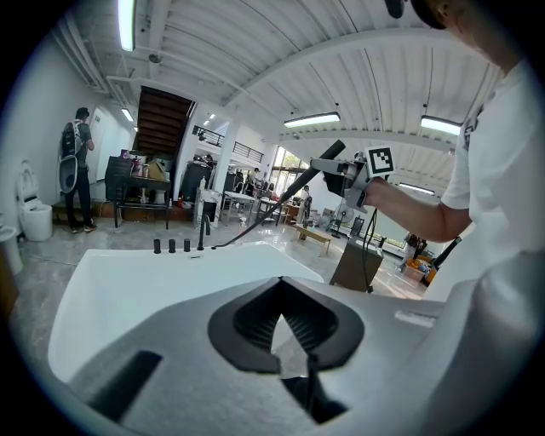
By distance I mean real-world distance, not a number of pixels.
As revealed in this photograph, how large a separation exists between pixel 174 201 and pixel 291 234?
10.741ft

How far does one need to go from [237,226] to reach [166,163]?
8.277 feet

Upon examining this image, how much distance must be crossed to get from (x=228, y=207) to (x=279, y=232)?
1689 millimetres

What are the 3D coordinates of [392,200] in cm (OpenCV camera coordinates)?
(27.6, -3.6, 24.5)

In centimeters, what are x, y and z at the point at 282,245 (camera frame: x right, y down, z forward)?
(13.8, 69.6, 293.6)

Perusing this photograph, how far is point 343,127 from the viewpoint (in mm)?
2304

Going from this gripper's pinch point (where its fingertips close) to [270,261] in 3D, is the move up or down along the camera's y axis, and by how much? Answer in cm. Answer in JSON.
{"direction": "down", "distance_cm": 34.2}

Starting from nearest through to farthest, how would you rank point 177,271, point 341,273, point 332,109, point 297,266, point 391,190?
point 391,190, point 177,271, point 297,266, point 341,273, point 332,109

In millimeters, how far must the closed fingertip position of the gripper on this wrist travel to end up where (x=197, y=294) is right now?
827

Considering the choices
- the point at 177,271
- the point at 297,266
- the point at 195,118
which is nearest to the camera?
the point at 177,271

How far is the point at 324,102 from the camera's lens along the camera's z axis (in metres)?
1.780

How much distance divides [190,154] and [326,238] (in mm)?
4342

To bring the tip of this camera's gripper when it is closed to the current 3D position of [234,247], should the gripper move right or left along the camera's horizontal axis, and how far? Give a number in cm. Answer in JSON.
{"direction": "left", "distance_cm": 36.5}

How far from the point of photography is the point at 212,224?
8.536 ft

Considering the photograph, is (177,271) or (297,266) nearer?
(177,271)

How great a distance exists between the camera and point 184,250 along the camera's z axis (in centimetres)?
76.5

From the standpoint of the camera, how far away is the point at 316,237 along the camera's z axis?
2831 millimetres

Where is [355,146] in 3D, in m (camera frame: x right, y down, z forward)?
(2.105, -1.859, 2.870)

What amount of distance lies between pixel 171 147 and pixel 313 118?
406.9 centimetres

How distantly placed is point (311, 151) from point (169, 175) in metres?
4.489

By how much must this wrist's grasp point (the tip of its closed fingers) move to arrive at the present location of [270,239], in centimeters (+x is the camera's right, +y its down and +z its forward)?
(-15.2, 52.8, 296.2)

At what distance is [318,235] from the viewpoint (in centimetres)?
280.6

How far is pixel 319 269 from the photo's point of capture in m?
2.248

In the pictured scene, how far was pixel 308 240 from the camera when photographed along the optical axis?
148.79 inches

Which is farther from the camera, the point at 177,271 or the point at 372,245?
the point at 372,245

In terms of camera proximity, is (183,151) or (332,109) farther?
(183,151)

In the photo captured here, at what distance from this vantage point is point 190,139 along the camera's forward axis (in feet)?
7.886
